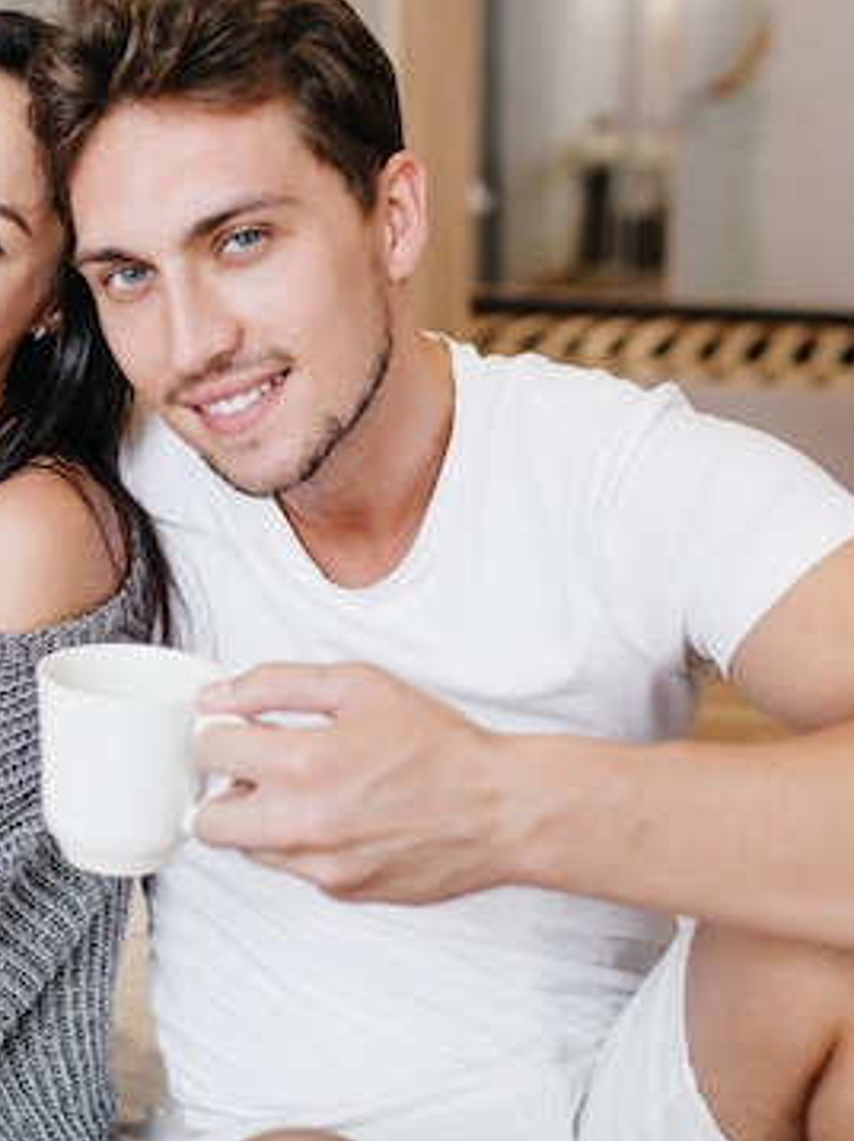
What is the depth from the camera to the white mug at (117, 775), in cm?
81.6
